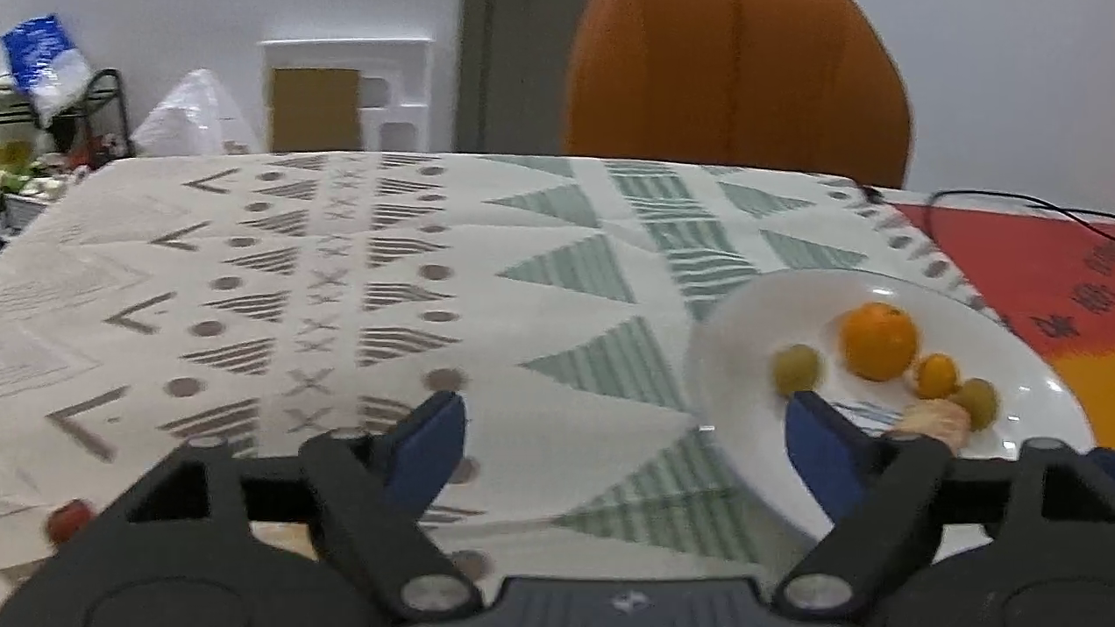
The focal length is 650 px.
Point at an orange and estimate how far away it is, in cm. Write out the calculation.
Pixel: (876, 336)
Edge pixels: (878, 302), (878, 381)
Span in the image = 381 - 302 = 79 px
Real span ≈ 4.1 cm
Depth = focal length * real span / span in the image = 650 * 4.1 / 79 = 33.7 cm
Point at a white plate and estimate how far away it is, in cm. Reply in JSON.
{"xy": [783, 309], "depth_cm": 33.1}
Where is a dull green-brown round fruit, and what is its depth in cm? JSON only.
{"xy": [798, 364], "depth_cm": 30.1}
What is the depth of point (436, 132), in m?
1.68
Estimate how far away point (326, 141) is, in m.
1.56
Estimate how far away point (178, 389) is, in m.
0.24
